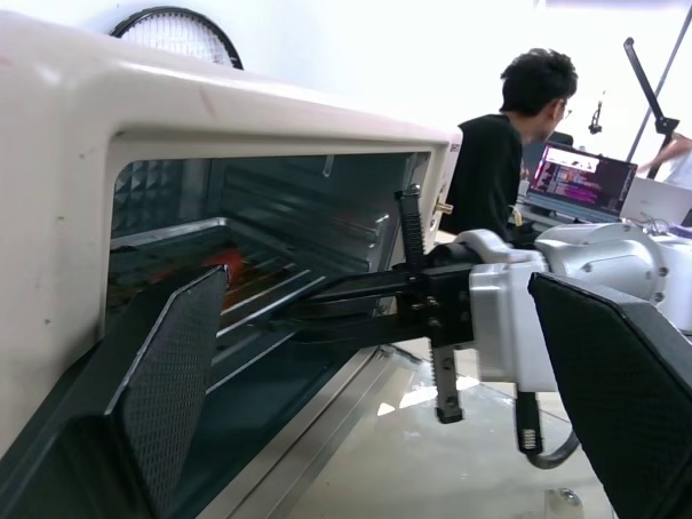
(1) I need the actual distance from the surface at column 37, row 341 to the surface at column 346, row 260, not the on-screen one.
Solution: 31.1 cm
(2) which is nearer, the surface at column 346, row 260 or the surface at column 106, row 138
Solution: the surface at column 106, row 138
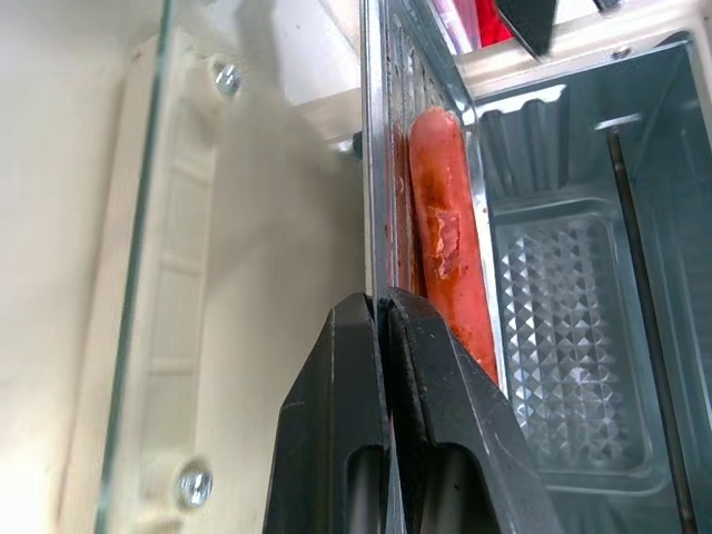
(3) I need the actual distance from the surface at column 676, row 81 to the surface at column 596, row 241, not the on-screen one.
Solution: 13.2 cm
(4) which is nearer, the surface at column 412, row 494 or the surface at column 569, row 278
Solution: the surface at column 412, row 494
